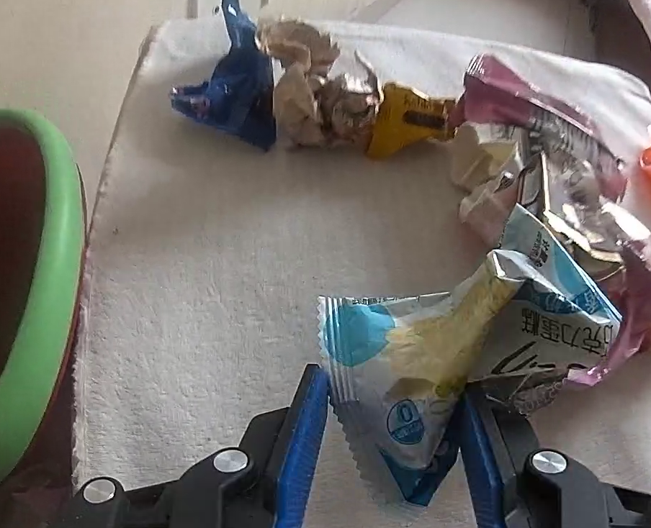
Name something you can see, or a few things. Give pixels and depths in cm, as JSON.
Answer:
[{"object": "red bin", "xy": [51, 247], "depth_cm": 17.3}, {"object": "blue-white wrapper", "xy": [425, 362], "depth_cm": 10.4}]

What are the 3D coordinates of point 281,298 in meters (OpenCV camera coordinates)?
(-0.022, 0.017, 0.222)

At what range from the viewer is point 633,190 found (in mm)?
308

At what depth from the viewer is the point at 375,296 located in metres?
0.229

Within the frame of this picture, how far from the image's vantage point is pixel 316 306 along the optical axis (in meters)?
0.223

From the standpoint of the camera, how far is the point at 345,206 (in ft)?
0.839

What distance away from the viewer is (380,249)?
24.4 cm

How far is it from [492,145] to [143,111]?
0.228 metres

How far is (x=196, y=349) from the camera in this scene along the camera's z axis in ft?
0.664

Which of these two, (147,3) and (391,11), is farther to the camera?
(391,11)

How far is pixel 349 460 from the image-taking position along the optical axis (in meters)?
0.186

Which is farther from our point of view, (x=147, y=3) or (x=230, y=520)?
(x=147, y=3)

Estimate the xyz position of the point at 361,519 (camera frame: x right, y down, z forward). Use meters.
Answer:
(0.013, 0.113, 0.172)

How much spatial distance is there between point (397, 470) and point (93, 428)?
0.143 m

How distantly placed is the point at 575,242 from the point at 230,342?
165 millimetres

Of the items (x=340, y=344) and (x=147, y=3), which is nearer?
(x=340, y=344)

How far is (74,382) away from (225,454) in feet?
0.476

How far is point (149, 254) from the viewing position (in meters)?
0.222
